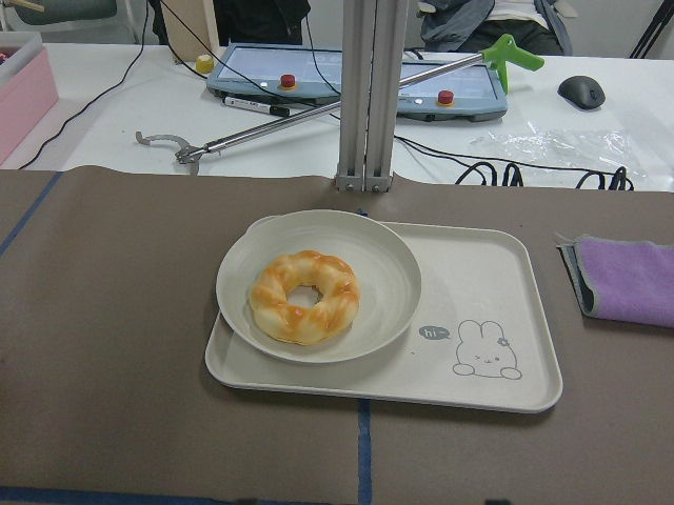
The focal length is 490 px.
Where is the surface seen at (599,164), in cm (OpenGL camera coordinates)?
(46.7, 16.2, -87.1)

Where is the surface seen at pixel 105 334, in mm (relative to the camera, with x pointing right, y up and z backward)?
(-217, -74, -459)

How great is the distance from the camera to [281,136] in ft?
3.011

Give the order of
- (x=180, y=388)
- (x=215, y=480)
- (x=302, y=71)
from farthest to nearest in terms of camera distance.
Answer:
1. (x=302, y=71)
2. (x=180, y=388)
3. (x=215, y=480)

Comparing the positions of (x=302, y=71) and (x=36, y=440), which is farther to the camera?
(x=302, y=71)

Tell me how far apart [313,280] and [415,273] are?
0.102 meters

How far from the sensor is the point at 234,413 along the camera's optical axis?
404mm

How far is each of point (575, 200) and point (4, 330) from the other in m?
0.651

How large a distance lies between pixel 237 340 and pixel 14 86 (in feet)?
2.385

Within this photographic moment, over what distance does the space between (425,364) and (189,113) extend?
75.7cm

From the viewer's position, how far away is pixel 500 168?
0.838 meters

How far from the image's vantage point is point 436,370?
0.435 m

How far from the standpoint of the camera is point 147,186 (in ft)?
2.050

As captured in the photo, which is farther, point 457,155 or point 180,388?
point 457,155

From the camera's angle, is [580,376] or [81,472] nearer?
[81,472]

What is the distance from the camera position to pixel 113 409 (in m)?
0.404

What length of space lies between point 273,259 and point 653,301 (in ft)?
1.248

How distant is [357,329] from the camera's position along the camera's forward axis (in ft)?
1.510

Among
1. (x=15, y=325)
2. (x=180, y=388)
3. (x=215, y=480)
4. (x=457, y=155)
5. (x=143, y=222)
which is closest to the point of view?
(x=215, y=480)

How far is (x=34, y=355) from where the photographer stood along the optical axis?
1.448ft

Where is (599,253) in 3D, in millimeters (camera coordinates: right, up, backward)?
(287, 3, -535)

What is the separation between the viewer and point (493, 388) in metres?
0.424

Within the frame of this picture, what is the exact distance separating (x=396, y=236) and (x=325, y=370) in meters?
0.168
